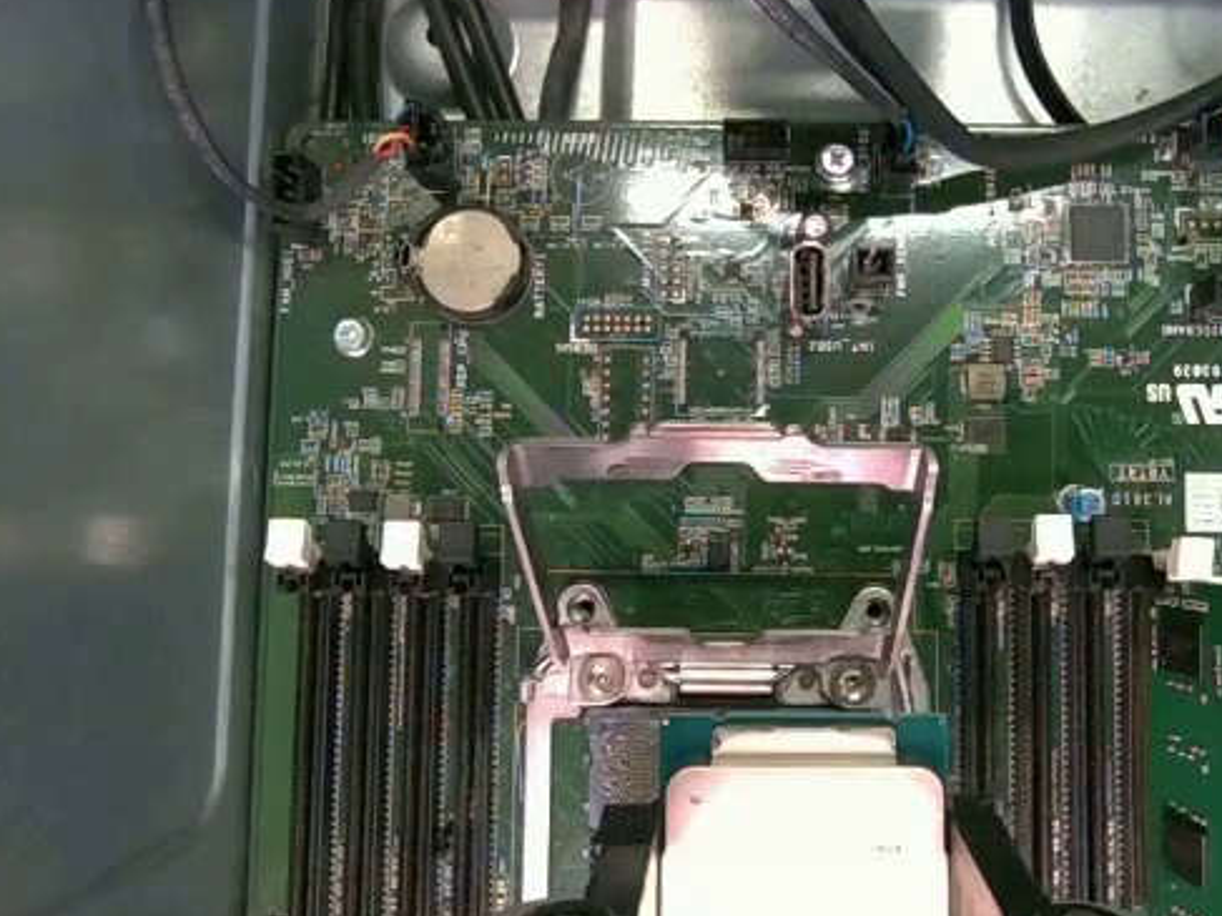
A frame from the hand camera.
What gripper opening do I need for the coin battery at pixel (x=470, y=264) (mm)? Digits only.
20
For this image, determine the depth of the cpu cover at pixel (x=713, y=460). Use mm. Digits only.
192
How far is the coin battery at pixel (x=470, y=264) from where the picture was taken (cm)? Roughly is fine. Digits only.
19
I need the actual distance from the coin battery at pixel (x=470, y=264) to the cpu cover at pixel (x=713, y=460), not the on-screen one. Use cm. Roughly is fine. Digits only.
6
